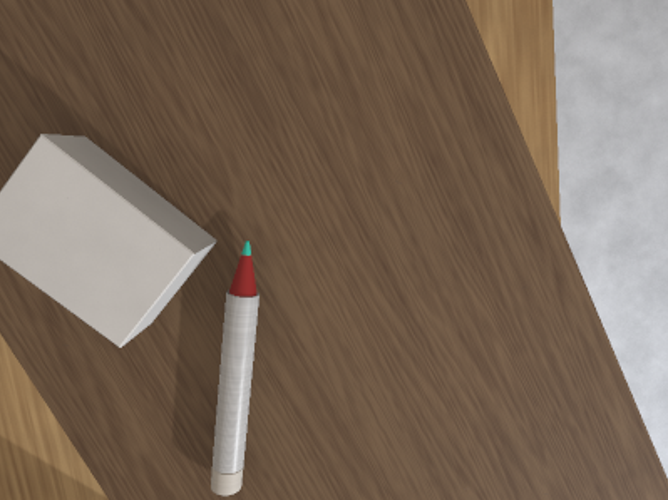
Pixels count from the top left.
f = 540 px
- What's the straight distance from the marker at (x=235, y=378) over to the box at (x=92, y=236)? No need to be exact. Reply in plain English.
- It's about 10 centimeters.
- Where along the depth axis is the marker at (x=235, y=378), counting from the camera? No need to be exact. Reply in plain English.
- Roughly 29 centimeters from the viewpoint.
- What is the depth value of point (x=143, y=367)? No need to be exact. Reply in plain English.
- 31 centimeters, roughly.
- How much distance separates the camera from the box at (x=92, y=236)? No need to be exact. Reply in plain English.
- It's about 26 centimeters away.
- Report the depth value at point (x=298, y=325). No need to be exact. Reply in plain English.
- Maybe 30 centimeters.
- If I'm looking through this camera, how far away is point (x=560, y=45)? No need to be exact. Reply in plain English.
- The camera is 83 centimeters from point (x=560, y=45).
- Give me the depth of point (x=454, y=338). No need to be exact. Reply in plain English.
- Roughly 30 centimeters.
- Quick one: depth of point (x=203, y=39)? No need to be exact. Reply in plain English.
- The depth is 28 centimeters.
